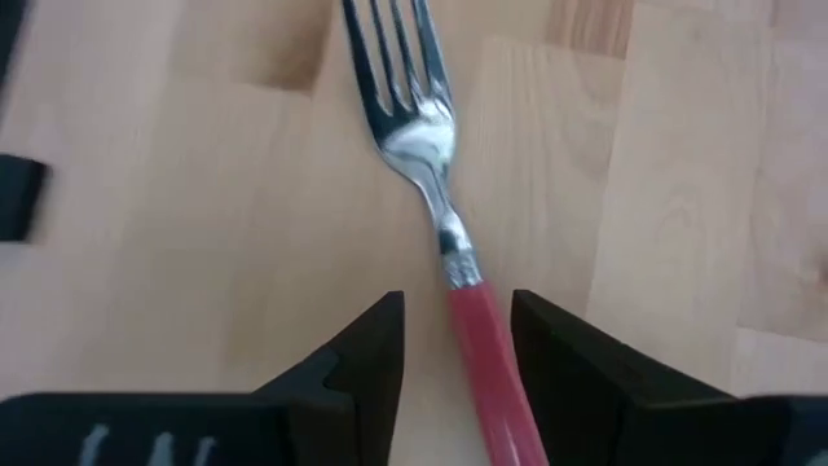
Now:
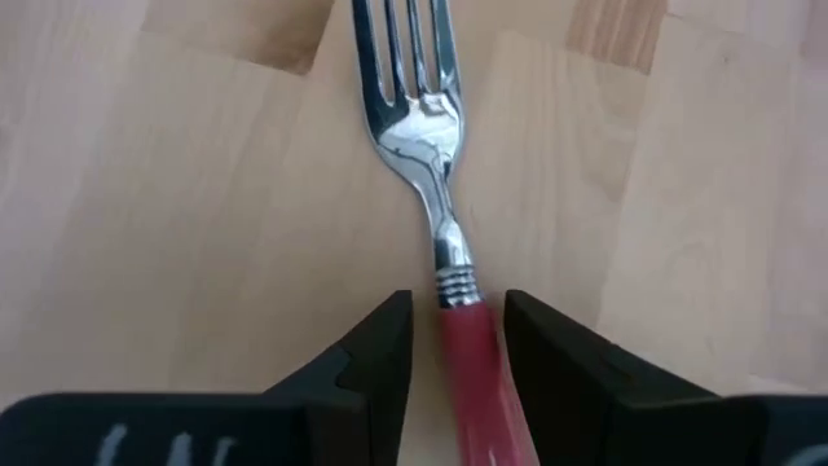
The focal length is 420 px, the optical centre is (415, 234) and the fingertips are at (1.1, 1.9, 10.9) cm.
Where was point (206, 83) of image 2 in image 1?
[226, 108]
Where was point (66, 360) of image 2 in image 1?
[133, 355]
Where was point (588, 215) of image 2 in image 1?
[575, 195]
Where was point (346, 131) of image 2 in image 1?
[351, 140]
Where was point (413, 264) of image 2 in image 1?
[420, 253]
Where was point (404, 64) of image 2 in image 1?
[397, 76]
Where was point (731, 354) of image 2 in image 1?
[716, 310]
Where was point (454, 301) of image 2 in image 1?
[459, 282]
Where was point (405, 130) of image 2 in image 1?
[405, 134]
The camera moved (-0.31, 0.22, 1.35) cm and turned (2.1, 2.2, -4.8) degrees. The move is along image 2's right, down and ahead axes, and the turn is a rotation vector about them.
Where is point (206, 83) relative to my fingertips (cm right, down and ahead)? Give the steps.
Same point in image 1: (226, 108)
Lens distortion: small
Without the rotation = (226, 108) rotated by (-2.1, -2.2, 4.8) degrees = (219, 106)
Disparity in y = 106 − 83 = 23 px
Pixels from centre = 106 − 234 = -128 px
Depth = (focal length × move down − pixels from centre × move ahead) ÷ disparity = (420 × 0.22 − (-128) × 1.35) ÷ 23 = (92.4 − (-172.8)) ÷ 23 = 265.2 ÷ 23 = 11.5 cm
Right of the camera = (x − centre x) × depth ÷ focal length = (206 − 415) × 11.5 ÷ 420 = -5.7 cm
Down from the camera = (y − centre y) × depth ÷ focal length = (83 − 234) × 11.5 ÷ 420 = -4.1 cm
Offset = (right, down, depth) − fingertips = (-5.7, -4.1, 11.5) − (1.1, 1.9, 10.9) = (-6.8, -6.0, 0.6) cm
Between the fingers? no
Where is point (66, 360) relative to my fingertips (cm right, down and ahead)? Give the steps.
Same point in image 1: (133, 355)
Lens distortion: small
Without the rotation = (133, 355) rotated by (-2.1, -2.2, 4.8) degrees = (96, 350)
Disparity in x = 96 − 66 = 30 px
Pixels from centre = 96 − 415 = -319 px
Depth = (focal length × move right − pixels from centre × move ahead) ÷ disparity = (420 × (-0.31) − (-319) × 1.35) ÷ 30 = (-130.2 − (-430.65)) ÷ 30 = 300.45 ÷ 30 = 10.0 cm
Right of the camera = (x − centre x) × depth ÷ focal length = (66 − 415) × 10.0 ÷ 420 = -8.3 cm
Down from the camera = (y − centre y) × depth ÷ focal length = (360 − 234) × 10.0 ÷ 420 = 3.0 cm
Offset = (right, down, depth) − fingertips = (-8.3, 3.0, 10.0) − (1.1, 1.9, 10.9) = (-9.4, 1.1, -0.9) cm
Between the fingers? no
